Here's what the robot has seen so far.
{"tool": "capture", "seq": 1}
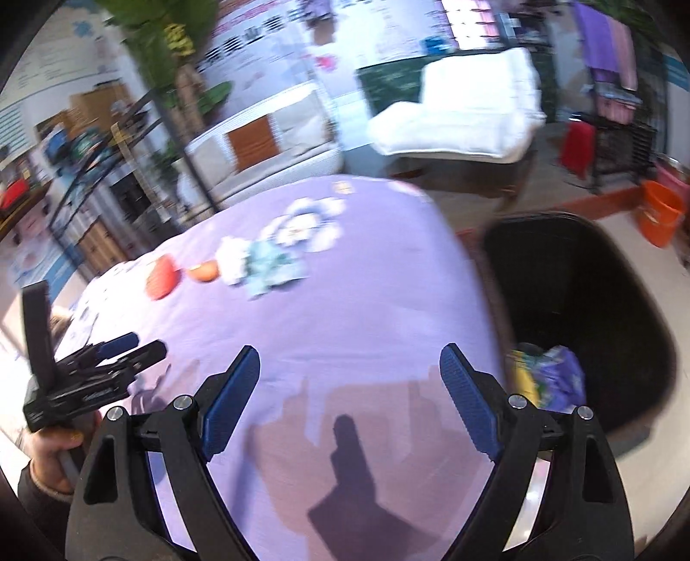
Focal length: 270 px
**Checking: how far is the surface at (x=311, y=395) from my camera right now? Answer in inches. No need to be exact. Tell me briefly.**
7 in from the camera.

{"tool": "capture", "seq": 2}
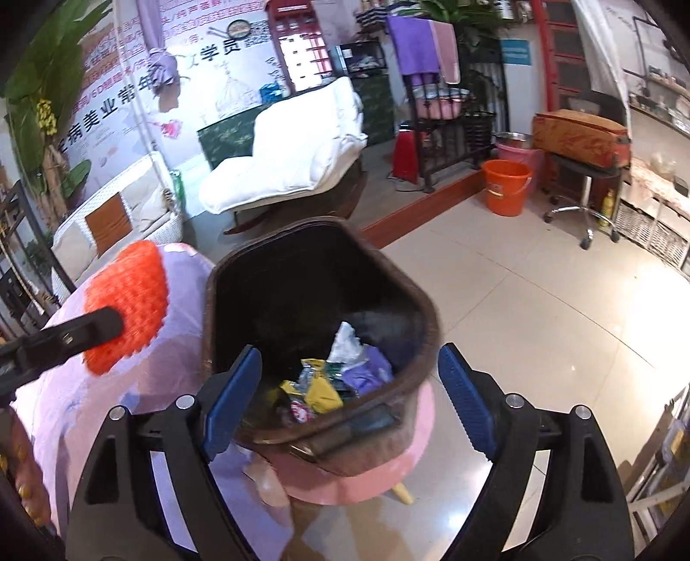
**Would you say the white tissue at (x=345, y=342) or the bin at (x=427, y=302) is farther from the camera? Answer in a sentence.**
I'd go with the white tissue.

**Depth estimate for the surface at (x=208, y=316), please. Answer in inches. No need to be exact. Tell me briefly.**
10 in, roughly.

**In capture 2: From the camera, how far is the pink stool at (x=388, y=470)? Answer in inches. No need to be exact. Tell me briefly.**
14 in from the camera.

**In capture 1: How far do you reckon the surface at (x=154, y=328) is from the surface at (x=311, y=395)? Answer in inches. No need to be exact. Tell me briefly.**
approx 13 in

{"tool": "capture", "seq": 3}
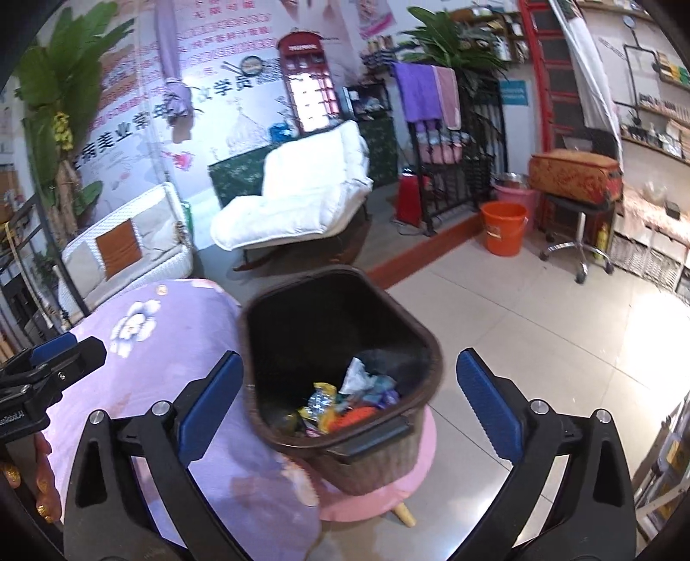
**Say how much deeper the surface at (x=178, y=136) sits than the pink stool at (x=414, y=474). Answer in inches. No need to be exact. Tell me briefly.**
59 in behind.

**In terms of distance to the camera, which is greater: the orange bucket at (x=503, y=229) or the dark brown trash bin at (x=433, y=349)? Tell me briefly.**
Looks like the orange bucket.

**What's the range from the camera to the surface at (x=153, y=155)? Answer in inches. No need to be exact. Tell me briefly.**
About 71 in.

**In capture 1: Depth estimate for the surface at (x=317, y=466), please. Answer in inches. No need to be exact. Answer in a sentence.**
Its depth is about 5 in.

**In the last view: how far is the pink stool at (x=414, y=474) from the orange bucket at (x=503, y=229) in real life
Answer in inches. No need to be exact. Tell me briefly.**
Approximately 52 in.

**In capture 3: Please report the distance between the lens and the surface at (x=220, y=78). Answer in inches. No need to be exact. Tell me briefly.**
72 in.

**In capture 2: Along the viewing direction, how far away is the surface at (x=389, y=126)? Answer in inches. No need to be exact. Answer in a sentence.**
The depth is 96 in.

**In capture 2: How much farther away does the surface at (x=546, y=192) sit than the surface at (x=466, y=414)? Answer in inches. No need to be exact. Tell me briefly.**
About 50 in.

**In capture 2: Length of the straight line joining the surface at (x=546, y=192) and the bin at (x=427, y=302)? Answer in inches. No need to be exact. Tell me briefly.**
About 71 in.

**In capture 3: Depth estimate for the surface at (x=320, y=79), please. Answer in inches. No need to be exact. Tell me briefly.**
About 89 in.

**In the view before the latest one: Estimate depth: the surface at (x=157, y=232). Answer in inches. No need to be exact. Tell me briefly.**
44 in, roughly.

